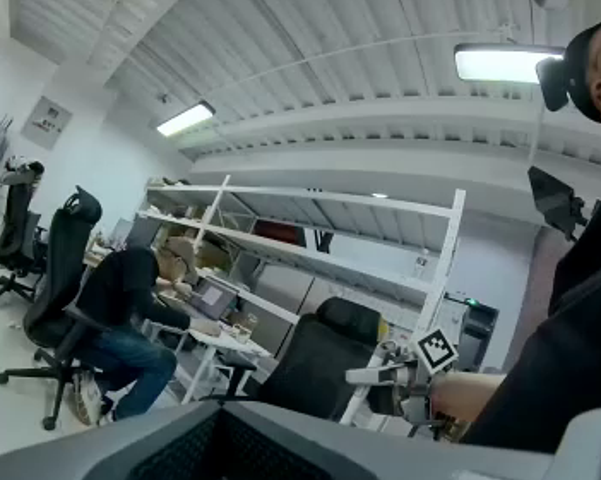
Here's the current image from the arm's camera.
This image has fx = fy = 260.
In three-dimensional space, how far apart are the point at (440, 268) and the point at (276, 186)? No need to be exact. Write numbers in words.
Answer:
Two hundred sixty-four centimetres.
Tell me the distance between the camera and the point at (267, 295). No need to be exact. Write numbers in words.
Answer:
Three hundred seventy-nine centimetres.
How far does the point at (327, 295) lie from the point of view of this shot? No need to be exact. Write numbers in words.
Answer:
Three hundred forty-six centimetres.
Can you measure the point at (411, 398) to the point at (48, 165)? No need to be exact. Write numbers in words.
Answer:
Three hundred ninety-seven centimetres.
What is the depth value of the point at (276, 186)? No need to be exact. Write numbers in words.
Answer:
Three hundred sixty centimetres.
depth of the point at (48, 165) relative to the point at (411, 398), how much more
No need to be exact. Write numbers in words.
Answer:
One hundred eighty-four centimetres.
Looking at this photo, what's the depth of the point at (310, 223)? No need to be exact. Write numbers in words.
Answer:
Two hundred sixty-one centimetres.
